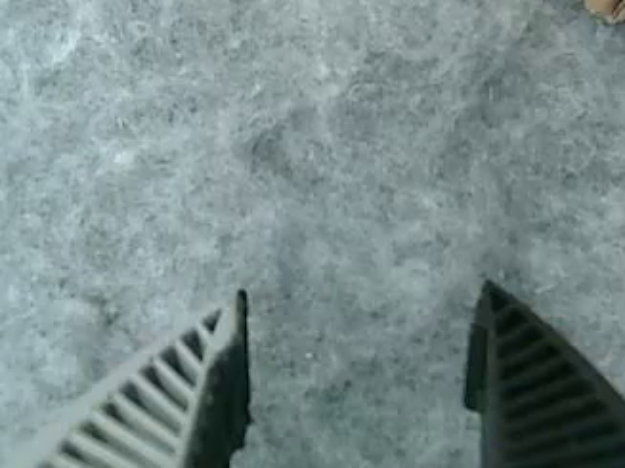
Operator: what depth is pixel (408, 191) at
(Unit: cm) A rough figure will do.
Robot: About 16 cm.
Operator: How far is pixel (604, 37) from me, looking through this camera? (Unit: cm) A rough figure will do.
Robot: About 17 cm.
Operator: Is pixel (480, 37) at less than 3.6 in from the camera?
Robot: Nope.
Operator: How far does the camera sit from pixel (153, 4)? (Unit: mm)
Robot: About 173 mm.
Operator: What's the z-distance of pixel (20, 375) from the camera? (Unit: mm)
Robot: About 157 mm.
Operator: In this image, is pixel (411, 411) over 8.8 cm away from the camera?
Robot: Yep.
